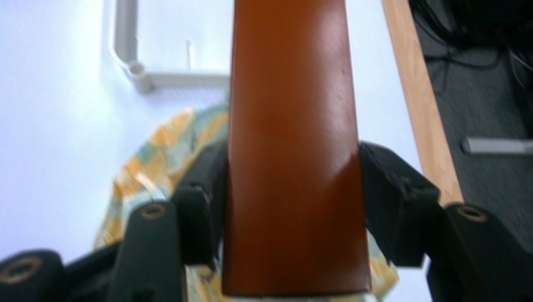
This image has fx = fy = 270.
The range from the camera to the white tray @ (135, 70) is 24.9 cm.
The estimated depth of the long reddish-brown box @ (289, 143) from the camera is 8.6 cm.
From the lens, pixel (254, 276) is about 7.6 cm away.
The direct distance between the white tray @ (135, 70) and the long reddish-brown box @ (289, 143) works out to 21.9 cm.
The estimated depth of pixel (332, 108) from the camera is 9.0 cm.
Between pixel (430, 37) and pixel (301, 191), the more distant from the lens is pixel (430, 37).
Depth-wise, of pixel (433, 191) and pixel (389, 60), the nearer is pixel (433, 191).
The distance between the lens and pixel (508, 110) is 143.4 cm.
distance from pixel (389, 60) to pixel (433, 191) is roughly 38.2 cm
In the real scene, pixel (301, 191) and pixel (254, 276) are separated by 2.7 cm, point to point.
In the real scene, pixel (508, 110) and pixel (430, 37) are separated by 57.3 cm, point to point.
